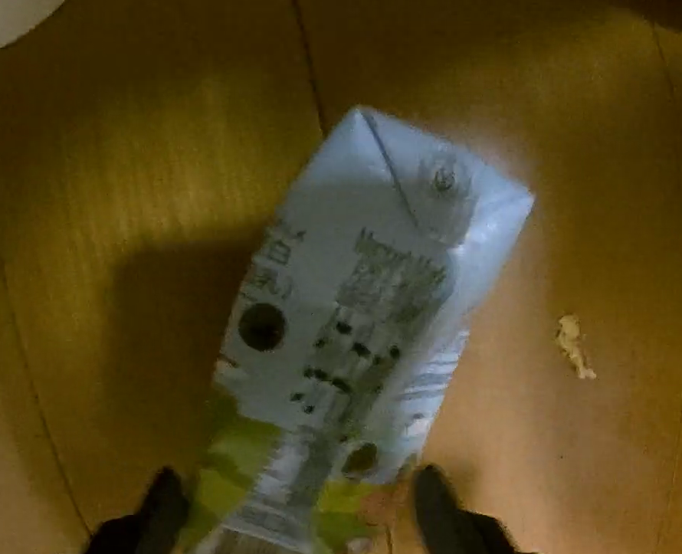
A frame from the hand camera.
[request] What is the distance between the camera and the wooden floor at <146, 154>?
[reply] 11 cm
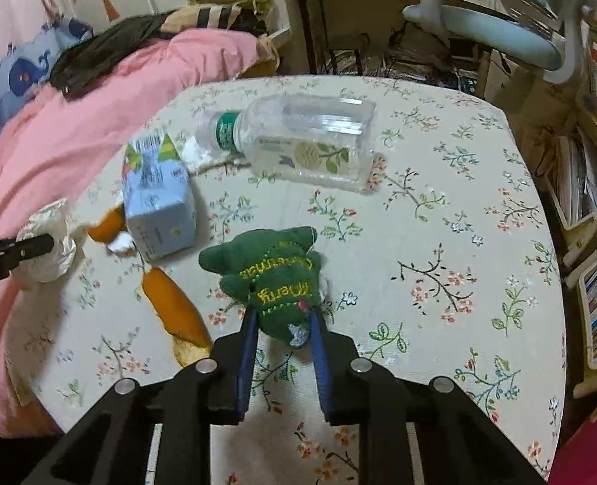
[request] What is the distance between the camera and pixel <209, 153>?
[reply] 24 cm
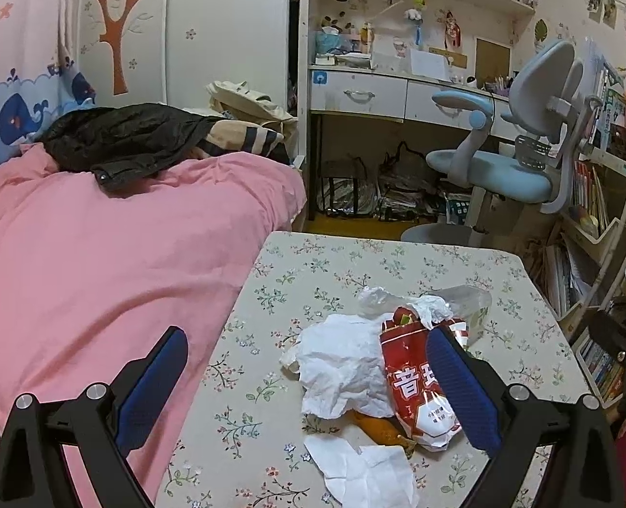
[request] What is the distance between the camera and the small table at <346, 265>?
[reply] 48 cm
